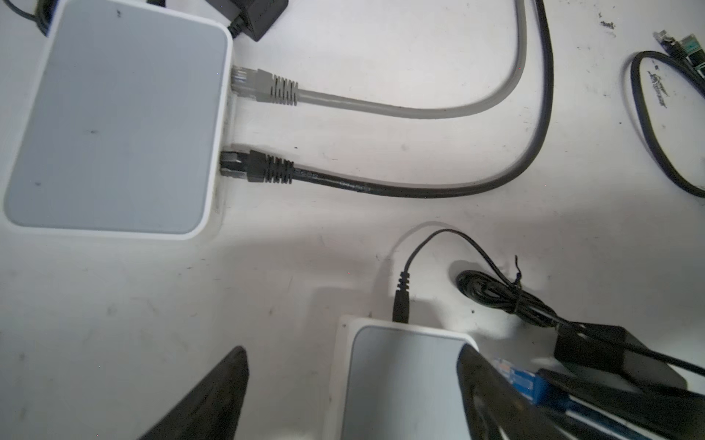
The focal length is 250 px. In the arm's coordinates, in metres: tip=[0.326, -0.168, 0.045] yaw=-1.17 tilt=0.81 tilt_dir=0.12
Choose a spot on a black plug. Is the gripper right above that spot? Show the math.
Black plug: pixel (253, 15)
Going straight down, the gripper lands at: (340, 351)
Offset right in the image ≈ -0.053 m
Offset up in the image ≈ 0.166 m
Image right, in the arm's axes = (cos(yaw), sin(yaw)) = (cos(-1.17), sin(-1.17)) = (0.390, -0.921)
Image up, in the arm's axes = (-sin(yaw), cos(yaw)) = (0.921, 0.390)
Move = offset right × image right + offset up × image up = -0.053 × (0.390, -0.921) + 0.166 × (0.921, 0.390) = (0.132, 0.114) m
New position = tip + move = (0.326, -0.168) + (0.132, 0.114) = (0.458, -0.054) m
Distance to move = √(0.132² + 0.114²) = 0.174 m
Lined up (within 0.02 m)? 0.174 ≥ 0.02, so no
